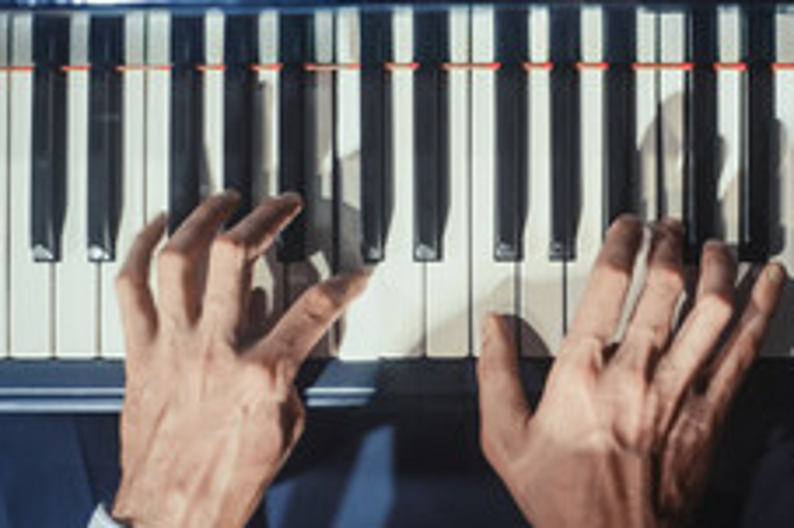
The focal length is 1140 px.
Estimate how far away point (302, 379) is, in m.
0.48
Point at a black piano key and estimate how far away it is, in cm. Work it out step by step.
Position in the image: (760, 141)
Edge pixels: (760, 8), (760, 260)
Span in the image = 260 − 8 = 252 px
Actual span ≈ 10.6 cm
Distance = focal length × actual span / span in the image = 1140 × 10.6 / 252 = 48.0 cm
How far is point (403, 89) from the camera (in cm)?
47.7
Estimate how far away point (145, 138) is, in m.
0.48
